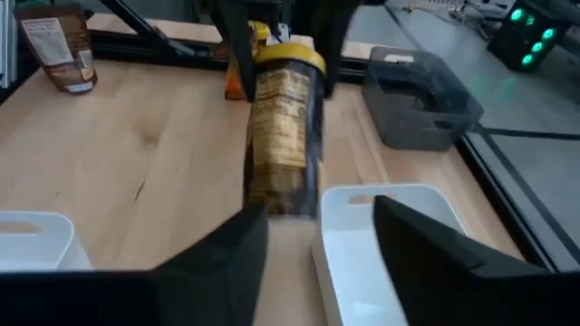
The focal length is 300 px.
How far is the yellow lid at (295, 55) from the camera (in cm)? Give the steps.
Physical size ≈ 4.0 cm
Opposite edges: (261, 50), (323, 60)
Size in pixels = sqrt((323 - 261)^2 + (60 - 50)^2) = 63 px
Distance = focal length * physical size / size in pixels = 300 * 4.0 / 63 = 19.0 cm
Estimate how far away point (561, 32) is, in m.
2.799
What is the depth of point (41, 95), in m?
0.447
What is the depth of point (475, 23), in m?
3.802
